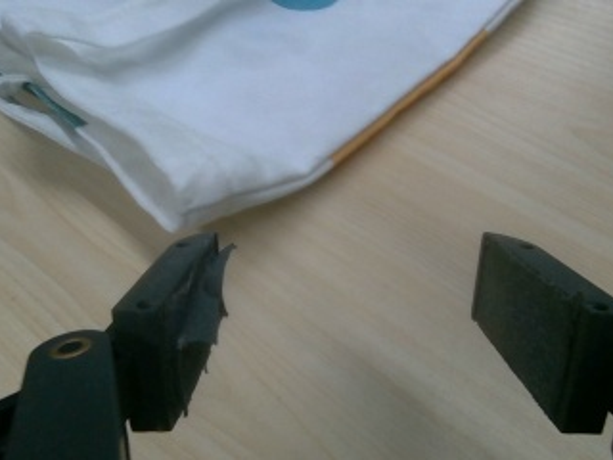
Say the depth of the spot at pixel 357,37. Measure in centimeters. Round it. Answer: Approximately 23 cm.
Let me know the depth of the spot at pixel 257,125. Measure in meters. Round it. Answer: Approximately 0.20 m.
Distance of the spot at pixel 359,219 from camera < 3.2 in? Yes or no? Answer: No.
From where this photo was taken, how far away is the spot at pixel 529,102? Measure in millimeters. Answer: Approximately 211 mm.
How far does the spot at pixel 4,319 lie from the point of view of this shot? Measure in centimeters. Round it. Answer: Approximately 16 cm.
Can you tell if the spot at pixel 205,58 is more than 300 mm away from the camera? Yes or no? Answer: No.
